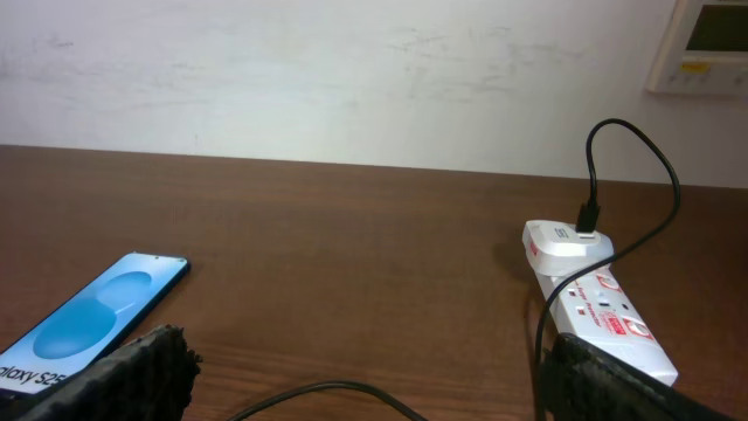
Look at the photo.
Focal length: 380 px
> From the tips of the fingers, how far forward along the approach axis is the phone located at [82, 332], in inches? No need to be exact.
6 inches from the fingertips.
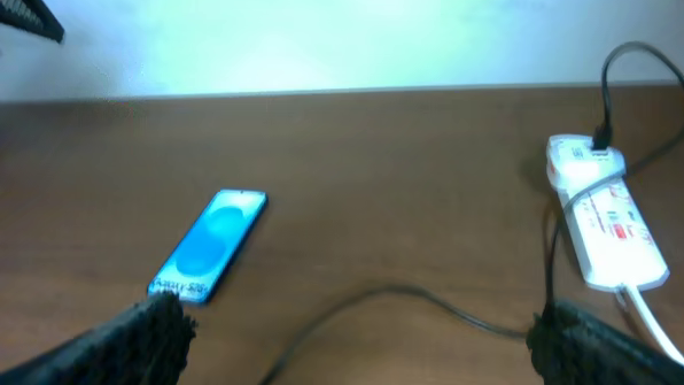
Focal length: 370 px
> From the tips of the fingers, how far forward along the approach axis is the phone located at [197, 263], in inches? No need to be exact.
10 inches from the fingertips.
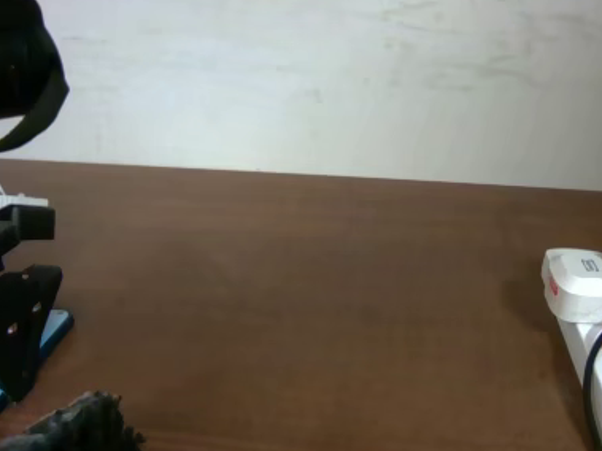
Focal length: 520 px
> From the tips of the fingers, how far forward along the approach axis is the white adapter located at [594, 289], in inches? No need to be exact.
9 inches from the fingertips.
